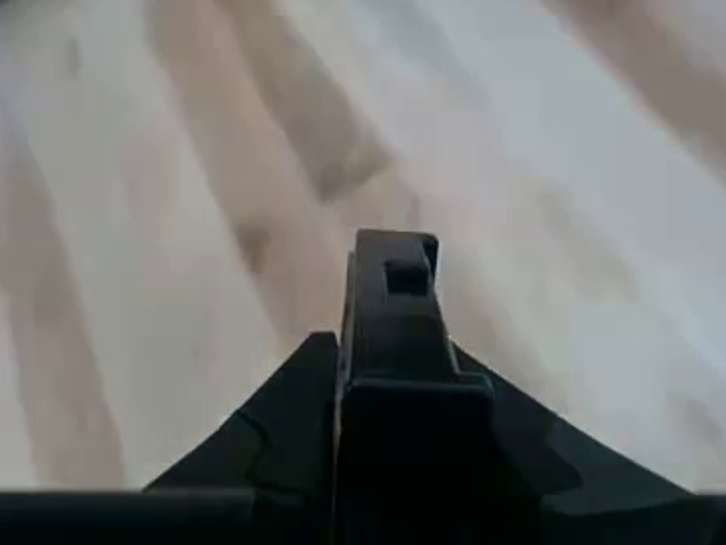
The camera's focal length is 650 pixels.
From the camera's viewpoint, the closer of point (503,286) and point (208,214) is point (503,286).
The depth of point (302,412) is 0.076m.
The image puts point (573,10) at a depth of 0.283m.
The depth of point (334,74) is 0.313m.
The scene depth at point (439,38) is 0.300m.
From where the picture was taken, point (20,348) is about 0.321m away.
